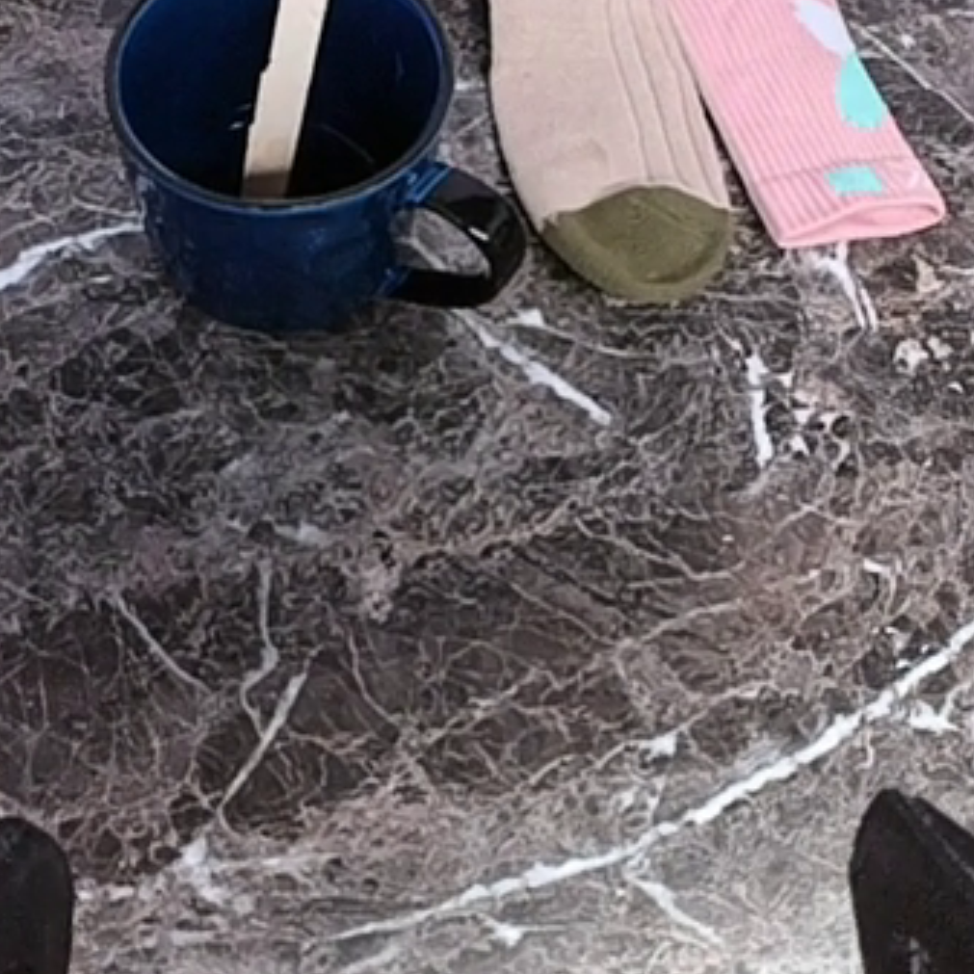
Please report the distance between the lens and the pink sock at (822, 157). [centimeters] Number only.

35.2

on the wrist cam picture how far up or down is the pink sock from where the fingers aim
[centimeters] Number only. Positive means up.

+0.9

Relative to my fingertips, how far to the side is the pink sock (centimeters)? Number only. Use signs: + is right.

+14.2

